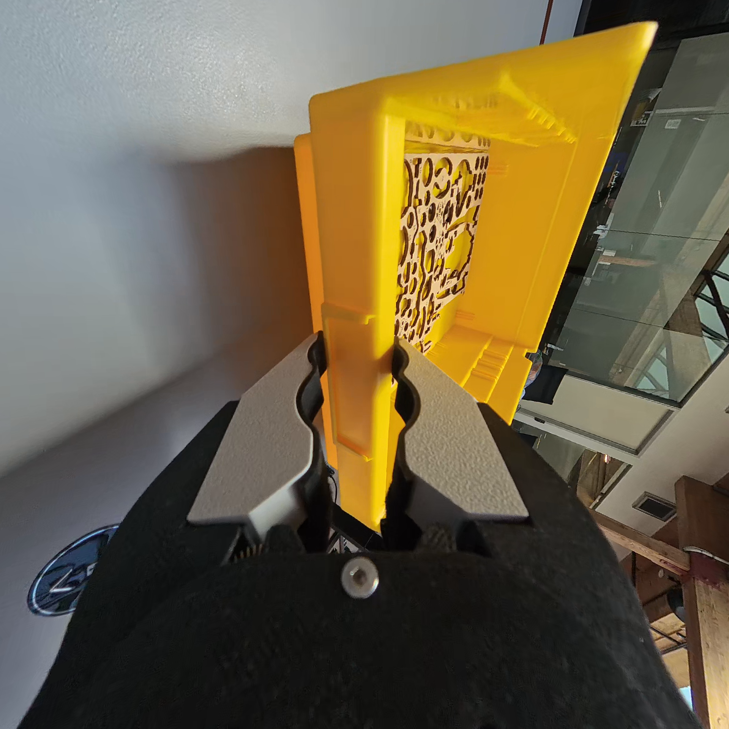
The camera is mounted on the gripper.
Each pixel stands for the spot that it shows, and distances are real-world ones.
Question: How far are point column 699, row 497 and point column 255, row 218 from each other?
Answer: 5.909 m

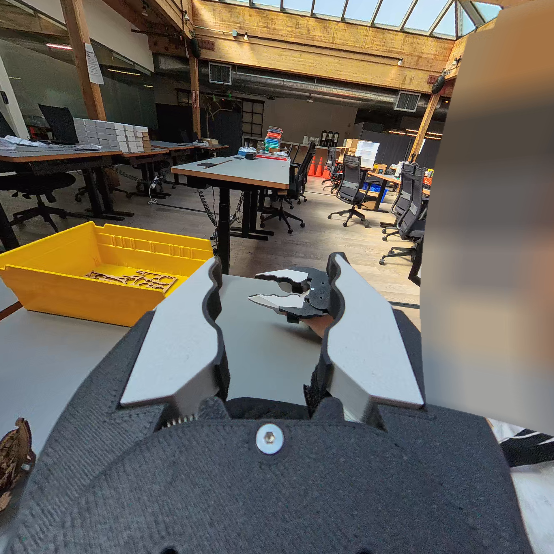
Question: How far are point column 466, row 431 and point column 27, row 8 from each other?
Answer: 6.739 m

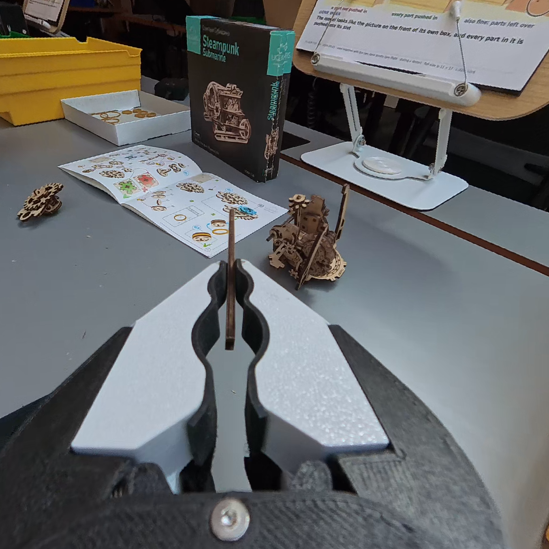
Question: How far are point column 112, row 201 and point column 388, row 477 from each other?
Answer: 0.414 m

